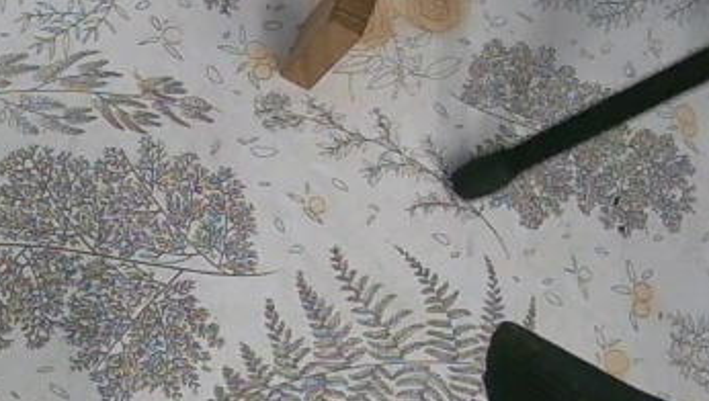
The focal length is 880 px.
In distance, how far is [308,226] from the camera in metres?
0.37

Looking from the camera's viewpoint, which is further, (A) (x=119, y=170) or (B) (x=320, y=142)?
(B) (x=320, y=142)

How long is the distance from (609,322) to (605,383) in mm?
318

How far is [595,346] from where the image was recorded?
1.355ft

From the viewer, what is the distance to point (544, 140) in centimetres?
38.4

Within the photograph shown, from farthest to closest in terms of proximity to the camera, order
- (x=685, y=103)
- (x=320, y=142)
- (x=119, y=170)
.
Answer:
(x=685, y=103)
(x=320, y=142)
(x=119, y=170)

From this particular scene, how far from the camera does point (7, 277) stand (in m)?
0.32

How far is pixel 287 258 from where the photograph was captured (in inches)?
14.42

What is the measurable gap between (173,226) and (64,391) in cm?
7.8

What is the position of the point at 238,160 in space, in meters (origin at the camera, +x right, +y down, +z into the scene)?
(-0.050, -0.017, 0.367)

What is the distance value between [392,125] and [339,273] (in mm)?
72

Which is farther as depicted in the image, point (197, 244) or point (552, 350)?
point (197, 244)

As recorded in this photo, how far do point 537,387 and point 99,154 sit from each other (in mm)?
258

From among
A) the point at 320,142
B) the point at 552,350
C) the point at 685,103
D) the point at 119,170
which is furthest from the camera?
the point at 685,103

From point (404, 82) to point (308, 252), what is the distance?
9.2cm

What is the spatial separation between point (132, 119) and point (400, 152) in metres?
0.12

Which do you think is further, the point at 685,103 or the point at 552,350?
the point at 685,103

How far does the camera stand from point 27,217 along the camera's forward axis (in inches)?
12.97

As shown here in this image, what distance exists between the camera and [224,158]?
365 millimetres

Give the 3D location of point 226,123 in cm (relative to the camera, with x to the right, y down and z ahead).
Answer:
(-5.5, -3.2, 36.9)

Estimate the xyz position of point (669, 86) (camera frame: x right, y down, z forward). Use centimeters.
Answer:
(11.7, -4.3, 35.4)

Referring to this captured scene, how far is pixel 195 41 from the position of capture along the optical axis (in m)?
0.37

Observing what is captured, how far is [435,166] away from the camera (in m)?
0.40
